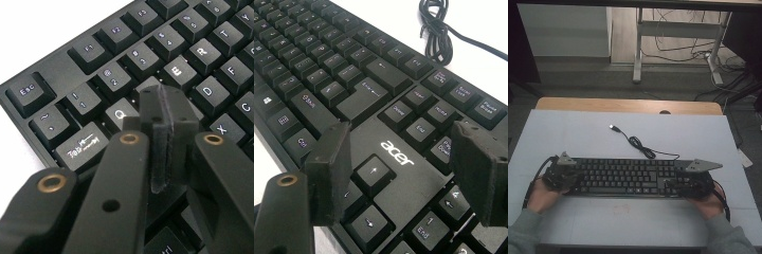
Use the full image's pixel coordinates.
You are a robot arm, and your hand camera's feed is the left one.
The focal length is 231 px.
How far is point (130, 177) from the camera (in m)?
0.062
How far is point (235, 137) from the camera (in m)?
0.109
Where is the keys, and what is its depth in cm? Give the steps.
Position in the image: (235, 58)
Opposite edges: (224, 65), (245, 86)
Apparent size = √((245 − 224)² + (86 − 65)²) = 30 px
True size ≈ 1.6 cm
Distance from the camera = focal length × true size ÷ apparent size = 231 × 1.6 ÷ 30 = 12.3 cm
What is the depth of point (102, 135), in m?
0.106
